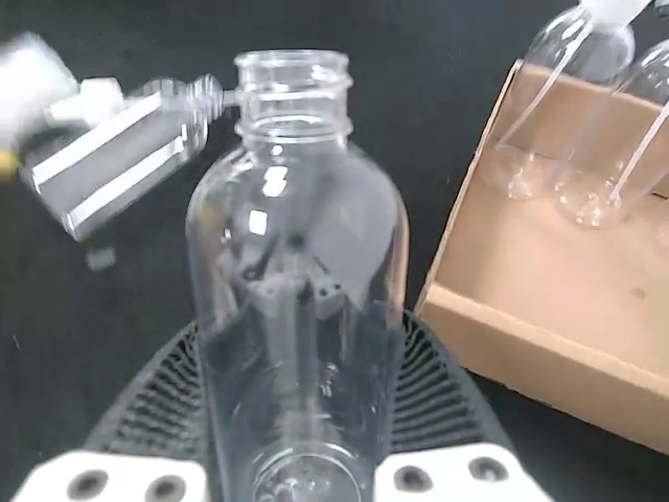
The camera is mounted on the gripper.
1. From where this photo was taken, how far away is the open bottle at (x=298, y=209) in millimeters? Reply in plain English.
From the look of it, the open bottle at (x=298, y=209) is 119 mm from the camera.
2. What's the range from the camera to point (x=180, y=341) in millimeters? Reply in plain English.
Point (x=180, y=341) sits 133 mm from the camera.
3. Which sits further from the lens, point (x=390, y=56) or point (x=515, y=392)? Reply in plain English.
In terms of distance to the camera, between point (x=515, y=392) and point (x=390, y=56) the larger belongs to point (x=390, y=56).
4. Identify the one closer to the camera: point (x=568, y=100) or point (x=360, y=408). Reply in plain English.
In this photo, of point (x=568, y=100) and point (x=360, y=408), the one closer to the camera is point (x=360, y=408).
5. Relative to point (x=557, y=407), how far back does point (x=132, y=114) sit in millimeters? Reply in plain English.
Depth-wise, point (x=132, y=114) exceeds point (x=557, y=407) by 48 mm.
